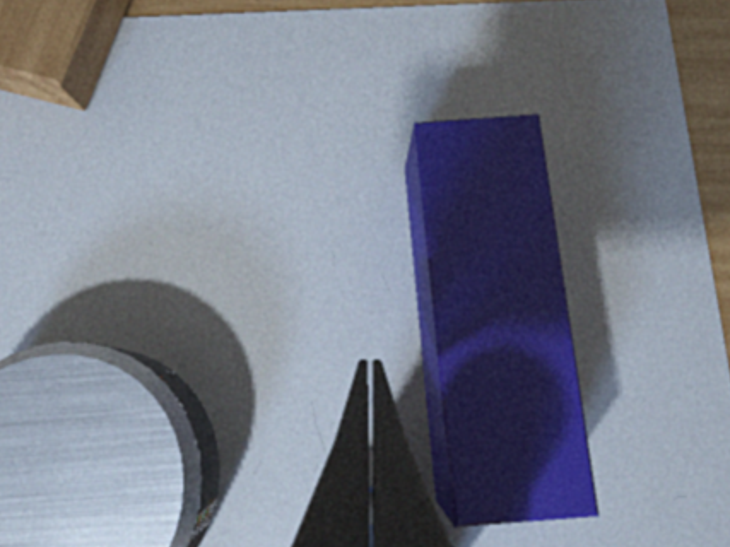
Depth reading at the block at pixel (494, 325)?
18.2 centimetres.

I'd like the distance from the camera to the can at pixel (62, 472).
18.4 centimetres.

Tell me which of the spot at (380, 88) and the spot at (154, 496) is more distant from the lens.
The spot at (380, 88).

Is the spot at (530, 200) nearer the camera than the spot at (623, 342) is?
Yes.

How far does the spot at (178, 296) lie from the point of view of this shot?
22.9 centimetres.

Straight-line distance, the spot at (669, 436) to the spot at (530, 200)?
10.0 centimetres.

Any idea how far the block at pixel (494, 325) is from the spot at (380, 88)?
11.1 centimetres.

